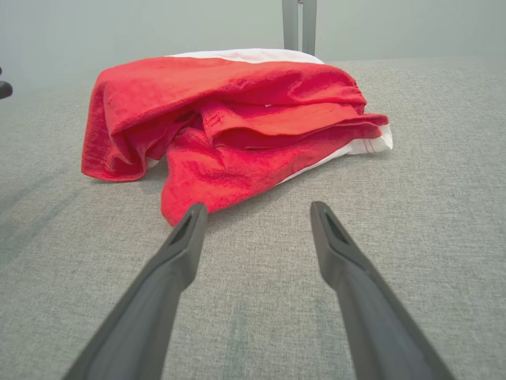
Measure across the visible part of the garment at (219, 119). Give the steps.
True size ≈ 24.2 cm
Edge pixels: (81, 167), (350, 75)
Size in pixels = √((350 − 81)² + (167 − 75)²) = 284 px
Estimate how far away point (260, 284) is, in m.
0.165
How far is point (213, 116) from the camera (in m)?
0.181
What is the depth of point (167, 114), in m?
0.188
